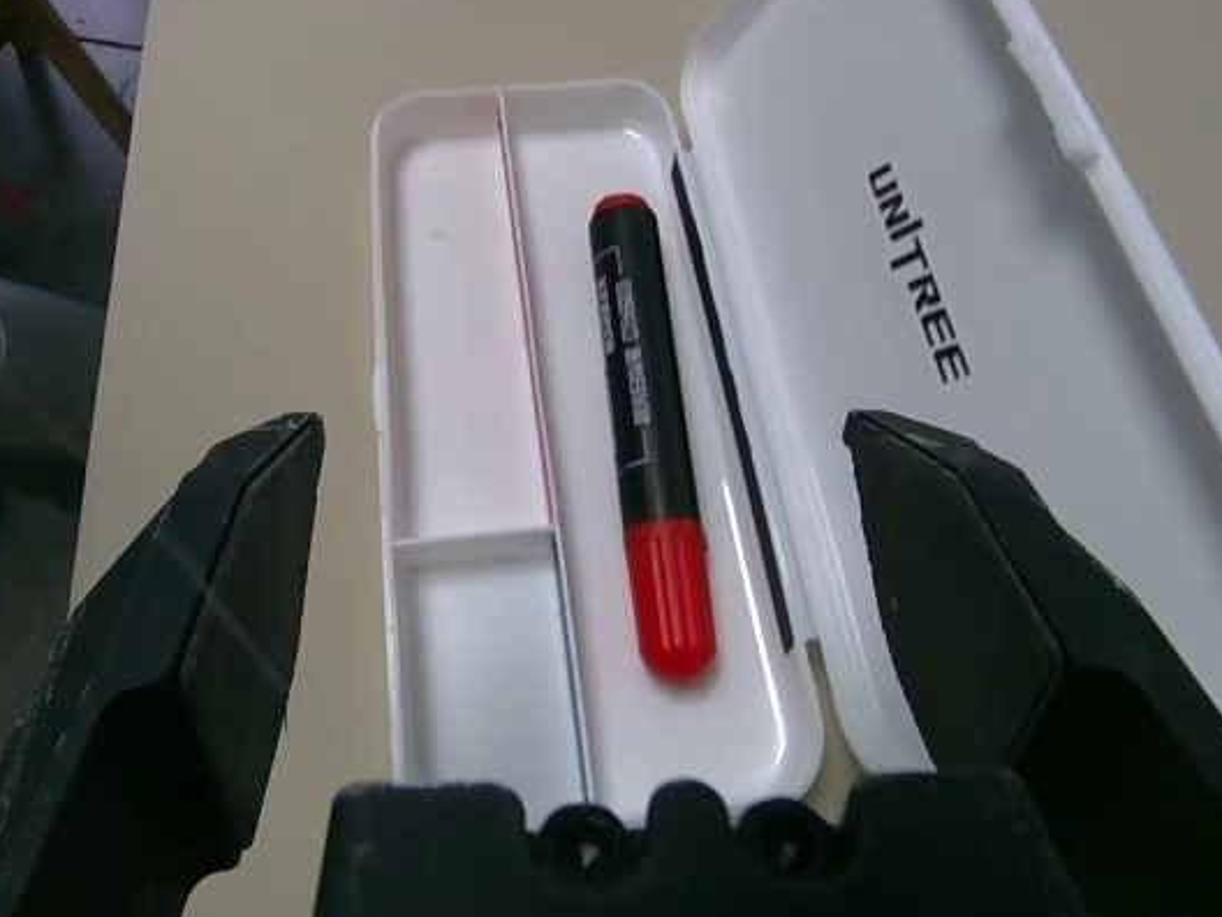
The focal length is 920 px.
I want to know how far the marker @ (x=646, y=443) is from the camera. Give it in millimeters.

About 209 mm from the camera.

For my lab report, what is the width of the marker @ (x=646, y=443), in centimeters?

About 1.6 cm, judging by the image.

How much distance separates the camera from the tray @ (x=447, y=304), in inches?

Depth: 9.5 in.

